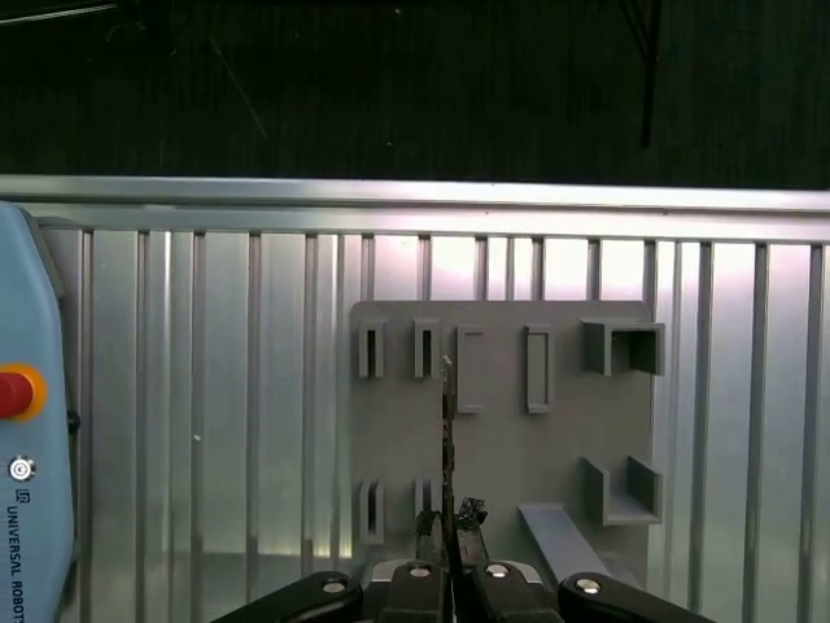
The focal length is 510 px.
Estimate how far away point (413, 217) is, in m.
0.360
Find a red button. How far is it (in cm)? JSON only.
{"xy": [16, 388], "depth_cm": 30.9}
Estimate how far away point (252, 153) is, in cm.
118.7
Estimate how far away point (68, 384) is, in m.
0.359
